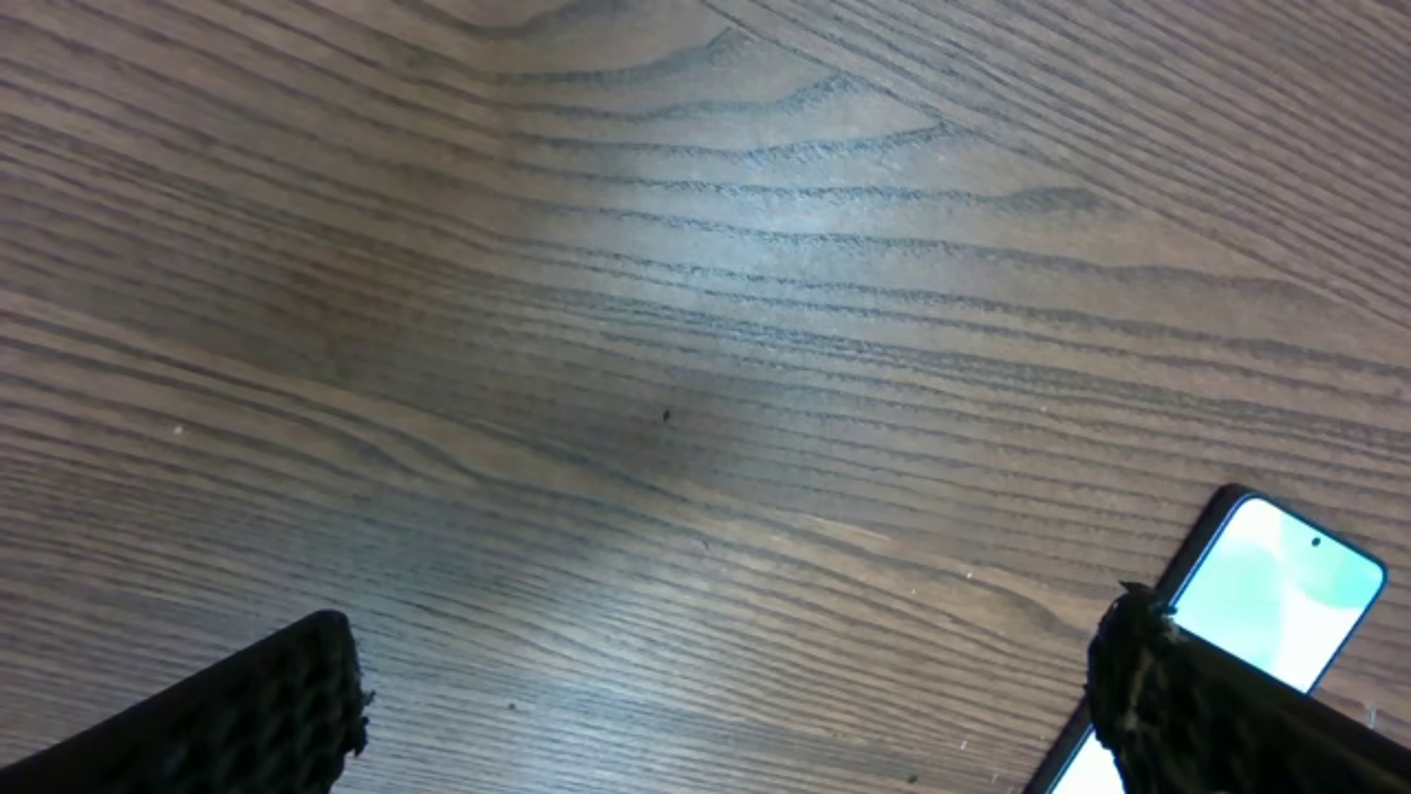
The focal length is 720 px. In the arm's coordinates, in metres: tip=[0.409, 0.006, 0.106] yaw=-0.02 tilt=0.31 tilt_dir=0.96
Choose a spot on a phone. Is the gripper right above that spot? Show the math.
Phone: at (1271, 585)
Spot straight below the gripper: (637, 438)
Error right in the image ~ 0.216 m
Error up in the image ~ -0.057 m
Image right, in the arm's axes = (cos(yaw), sin(yaw)) = (cos(-0.02), sin(-0.02)) = (1.000, -0.020)
Image up, in the arm's axes = (-sin(yaw), cos(yaw)) = (0.020, 1.000)
Move = error right * image right + error up * image up = 0.216 * (1.000, -0.020) + (-0.057) * (0.020, 1.000) = (0.215, -0.061) m
New position = tip + move = (0.409, 0.006) + (0.215, -0.061) = (0.624, -0.055) m
Distance to move = sqrt(0.215**2 + (-0.061)**2) = 0.223 m
Lined up (within 0.02 m)? 0.223 >= 0.02, so no
